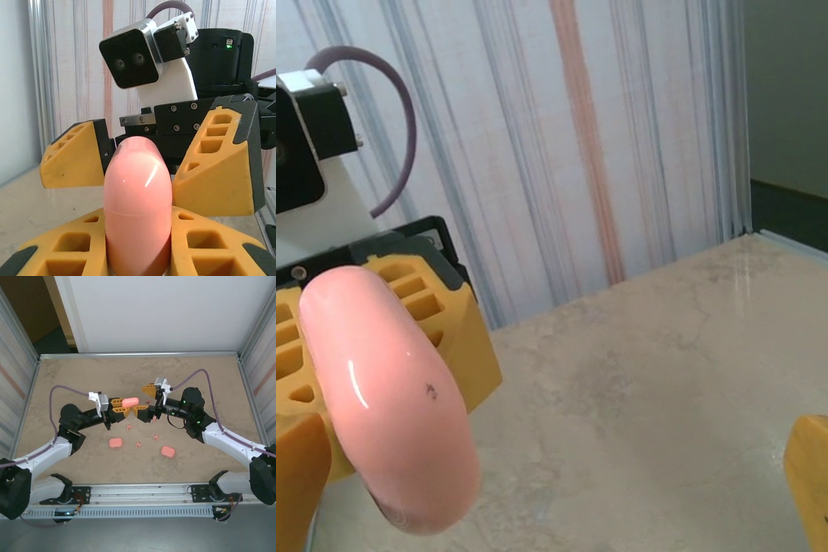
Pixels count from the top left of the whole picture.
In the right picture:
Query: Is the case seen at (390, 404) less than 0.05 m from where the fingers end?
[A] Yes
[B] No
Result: A
